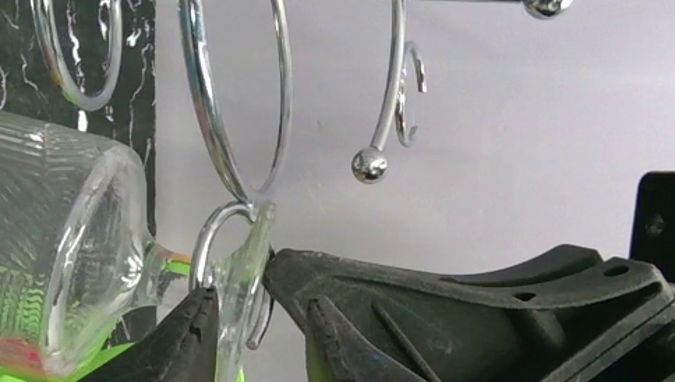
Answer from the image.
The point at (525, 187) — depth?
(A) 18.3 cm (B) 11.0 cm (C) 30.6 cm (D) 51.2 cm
D

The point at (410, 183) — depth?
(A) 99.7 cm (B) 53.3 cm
B

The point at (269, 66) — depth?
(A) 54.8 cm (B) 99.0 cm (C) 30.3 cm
A

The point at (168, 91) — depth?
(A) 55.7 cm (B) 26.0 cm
A

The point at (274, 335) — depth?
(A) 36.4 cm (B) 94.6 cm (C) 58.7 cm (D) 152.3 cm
C

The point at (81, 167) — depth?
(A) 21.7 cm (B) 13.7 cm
B

